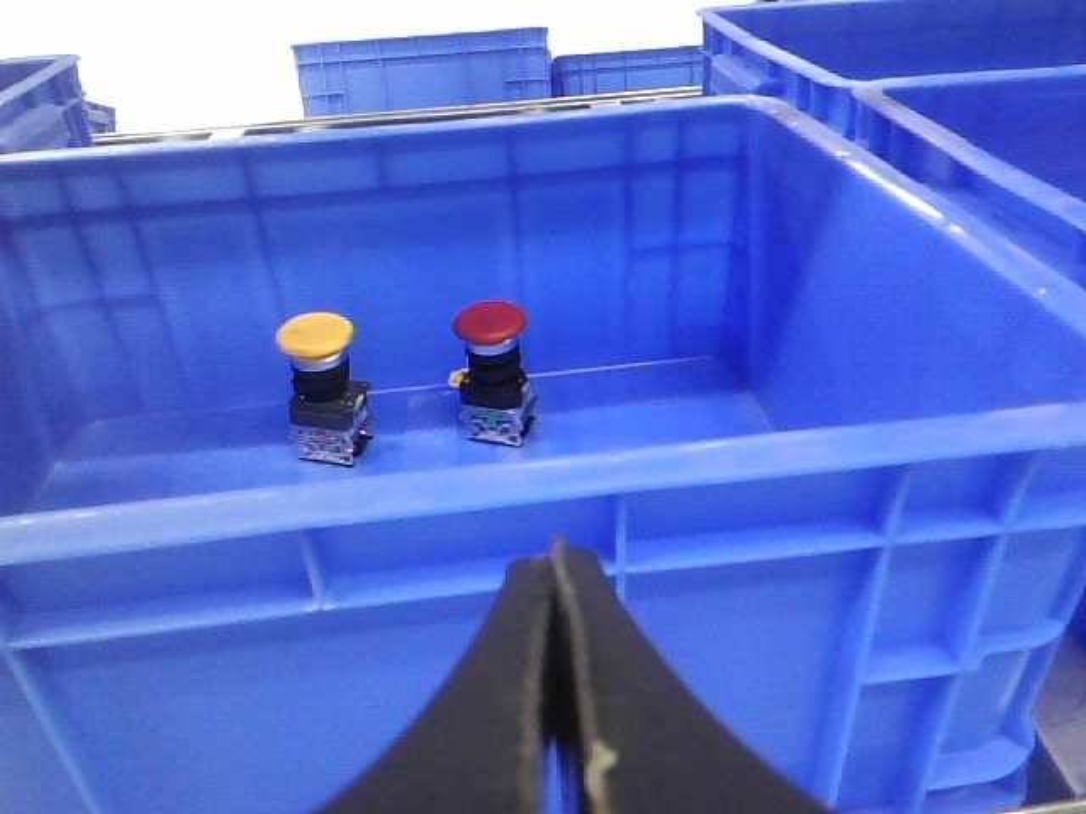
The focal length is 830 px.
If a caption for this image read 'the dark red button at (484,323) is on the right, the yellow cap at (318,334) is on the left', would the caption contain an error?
No
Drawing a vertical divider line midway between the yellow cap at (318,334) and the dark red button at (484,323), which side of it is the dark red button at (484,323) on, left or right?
Right
